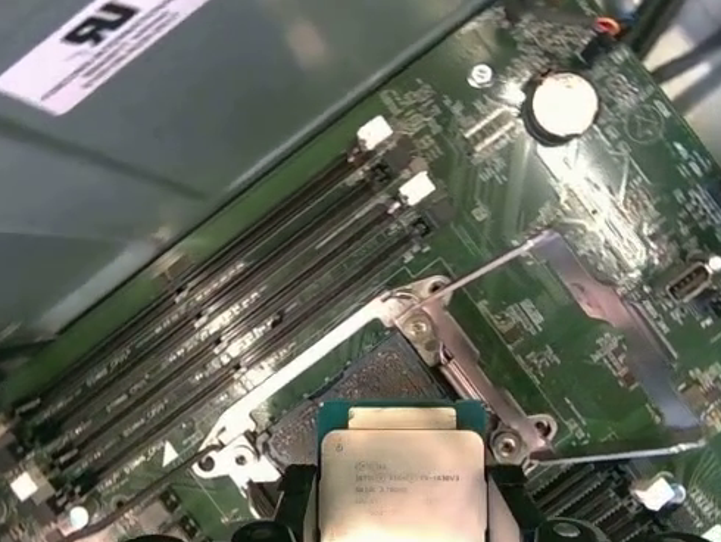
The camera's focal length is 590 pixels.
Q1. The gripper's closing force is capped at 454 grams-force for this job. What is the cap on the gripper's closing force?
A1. 454 grams-force

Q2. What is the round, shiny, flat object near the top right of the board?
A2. A coin cell battery

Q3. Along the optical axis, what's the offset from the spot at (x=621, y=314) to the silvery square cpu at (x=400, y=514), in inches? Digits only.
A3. -1.4

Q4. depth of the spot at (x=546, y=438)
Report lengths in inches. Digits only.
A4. 7.4

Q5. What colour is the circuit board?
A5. The circuit board is green.

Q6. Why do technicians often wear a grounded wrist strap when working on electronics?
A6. It drains static charge safely so that a discharge does not damage the parts.

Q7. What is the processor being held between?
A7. The processor is held between the black jaws of the gripper.

